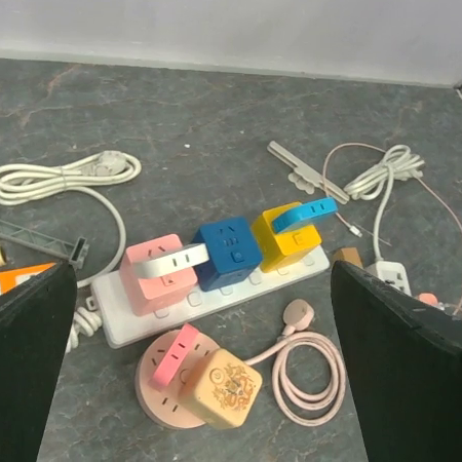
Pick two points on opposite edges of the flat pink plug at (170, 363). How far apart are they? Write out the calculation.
Physical size ~ 6.3 cm
Edge pixels: (157, 386), (193, 327)
Apparent size = sqrt((193 - 157)**2 + (386 - 327)**2) = 69 px
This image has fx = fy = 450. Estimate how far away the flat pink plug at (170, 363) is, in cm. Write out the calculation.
Distance = focal length * physical size / apparent size = 450 * 6.3 / 69 = 41.1 cm
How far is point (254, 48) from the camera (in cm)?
74.3
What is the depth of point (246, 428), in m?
0.491
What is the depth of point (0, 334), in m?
0.094
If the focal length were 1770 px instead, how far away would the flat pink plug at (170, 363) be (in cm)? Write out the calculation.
Distance = focal length * physical size / apparent size = 1770 * 6.3 / 69 = 161.6 cm
